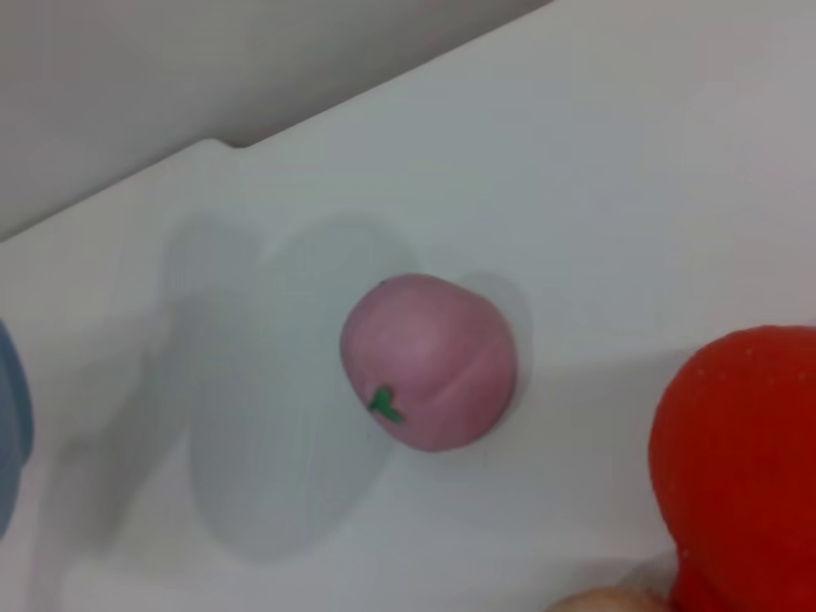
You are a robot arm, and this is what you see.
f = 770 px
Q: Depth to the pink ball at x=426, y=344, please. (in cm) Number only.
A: 24.2
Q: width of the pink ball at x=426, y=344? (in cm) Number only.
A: 6.1
